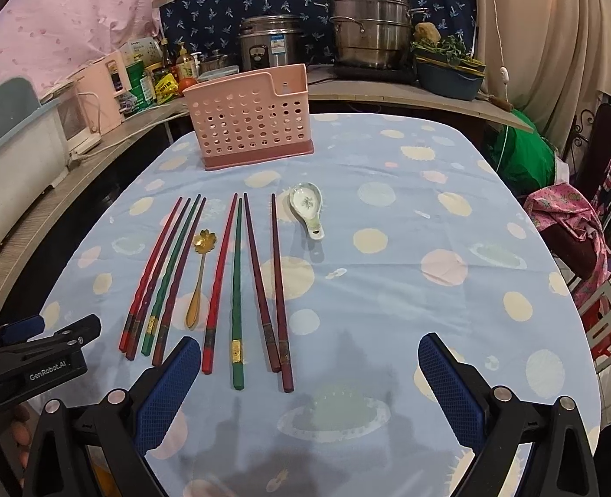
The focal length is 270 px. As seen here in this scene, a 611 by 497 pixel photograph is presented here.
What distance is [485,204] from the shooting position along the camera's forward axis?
300 mm

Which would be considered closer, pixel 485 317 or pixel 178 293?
pixel 485 317

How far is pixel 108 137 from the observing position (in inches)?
21.13

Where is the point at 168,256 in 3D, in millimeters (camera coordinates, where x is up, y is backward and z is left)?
(-7, -284, 160)

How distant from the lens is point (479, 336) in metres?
0.181

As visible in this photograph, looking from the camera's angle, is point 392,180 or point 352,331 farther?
point 392,180

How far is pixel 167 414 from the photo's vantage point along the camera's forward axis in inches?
2.79

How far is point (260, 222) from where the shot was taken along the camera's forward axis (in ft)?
1.002

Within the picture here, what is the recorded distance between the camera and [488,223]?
27.3 centimetres

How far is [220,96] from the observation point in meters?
0.333

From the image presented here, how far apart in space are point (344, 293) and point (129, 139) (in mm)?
567

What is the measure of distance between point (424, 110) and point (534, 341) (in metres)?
0.700

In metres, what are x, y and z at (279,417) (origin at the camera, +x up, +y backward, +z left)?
(-0.116, -0.158, 0.018)

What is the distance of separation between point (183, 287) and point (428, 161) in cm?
38.6

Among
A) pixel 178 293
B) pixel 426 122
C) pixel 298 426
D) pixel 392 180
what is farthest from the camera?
pixel 426 122

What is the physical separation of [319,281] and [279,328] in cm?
5.8

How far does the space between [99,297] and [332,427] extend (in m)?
0.288

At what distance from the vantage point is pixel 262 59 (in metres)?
0.774

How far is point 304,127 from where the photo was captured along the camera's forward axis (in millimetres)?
389

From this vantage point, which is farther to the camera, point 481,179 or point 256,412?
point 481,179

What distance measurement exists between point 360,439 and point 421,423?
0.144ft

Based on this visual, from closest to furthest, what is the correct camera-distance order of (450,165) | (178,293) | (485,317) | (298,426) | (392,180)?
(298,426) < (485,317) < (178,293) < (392,180) < (450,165)

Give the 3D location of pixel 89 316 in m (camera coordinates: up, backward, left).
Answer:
(-0.051, -0.159, 0.174)
